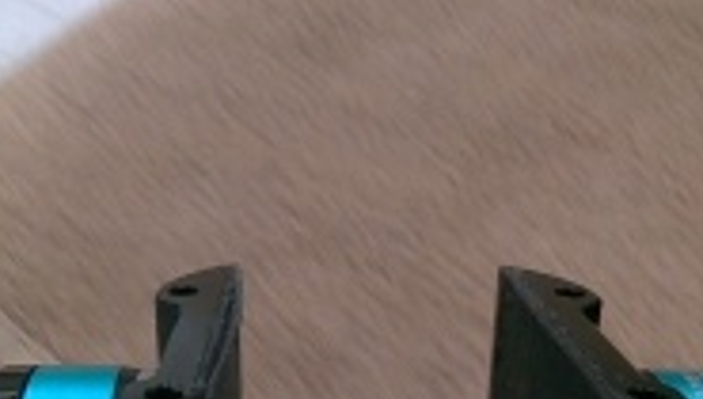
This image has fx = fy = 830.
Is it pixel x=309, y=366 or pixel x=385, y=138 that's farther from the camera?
pixel x=385, y=138
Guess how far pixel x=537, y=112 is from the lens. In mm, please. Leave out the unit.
205
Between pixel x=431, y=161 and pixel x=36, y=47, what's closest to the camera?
pixel x=431, y=161
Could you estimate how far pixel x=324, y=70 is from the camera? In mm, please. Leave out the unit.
214
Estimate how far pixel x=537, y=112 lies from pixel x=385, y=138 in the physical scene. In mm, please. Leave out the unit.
38
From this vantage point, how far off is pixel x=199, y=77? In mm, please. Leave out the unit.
207
